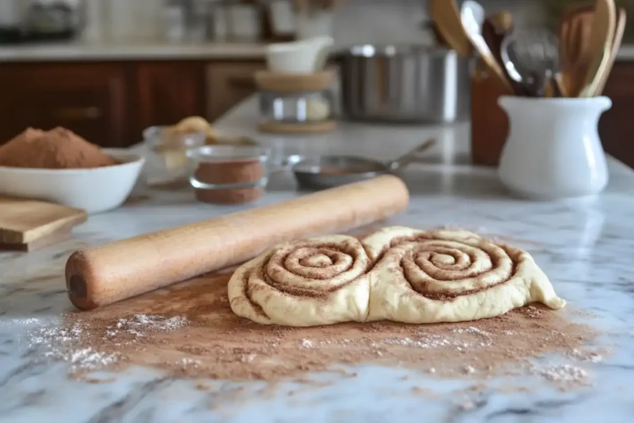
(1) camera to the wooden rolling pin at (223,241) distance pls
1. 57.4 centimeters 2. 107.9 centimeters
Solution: 2
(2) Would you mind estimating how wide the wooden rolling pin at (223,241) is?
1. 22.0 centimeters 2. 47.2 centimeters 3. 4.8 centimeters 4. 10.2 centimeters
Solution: 3
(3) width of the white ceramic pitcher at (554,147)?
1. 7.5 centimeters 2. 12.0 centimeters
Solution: 2
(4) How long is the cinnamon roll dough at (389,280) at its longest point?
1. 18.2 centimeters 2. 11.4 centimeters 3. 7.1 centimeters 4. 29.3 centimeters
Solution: 4
